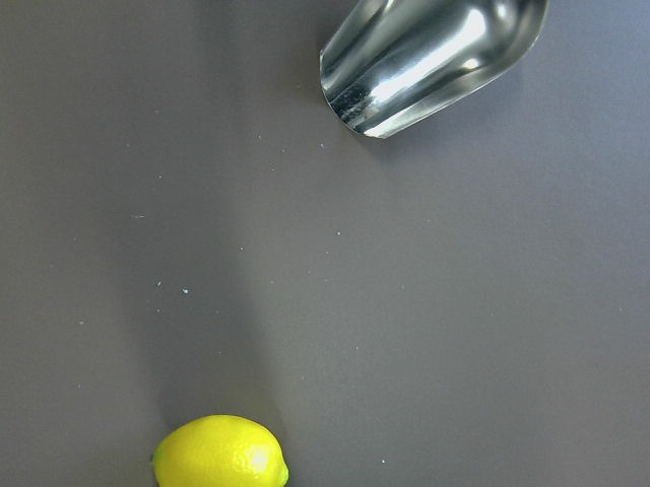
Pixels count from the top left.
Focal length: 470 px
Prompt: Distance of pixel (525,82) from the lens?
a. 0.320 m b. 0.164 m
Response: a.

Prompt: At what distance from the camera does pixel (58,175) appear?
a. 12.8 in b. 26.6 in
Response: a.

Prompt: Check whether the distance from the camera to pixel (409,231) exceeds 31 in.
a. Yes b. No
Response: b.

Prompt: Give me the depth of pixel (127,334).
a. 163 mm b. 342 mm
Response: b.

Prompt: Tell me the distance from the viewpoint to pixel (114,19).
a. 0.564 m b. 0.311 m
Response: b.

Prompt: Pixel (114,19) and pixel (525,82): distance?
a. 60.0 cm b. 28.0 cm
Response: b.

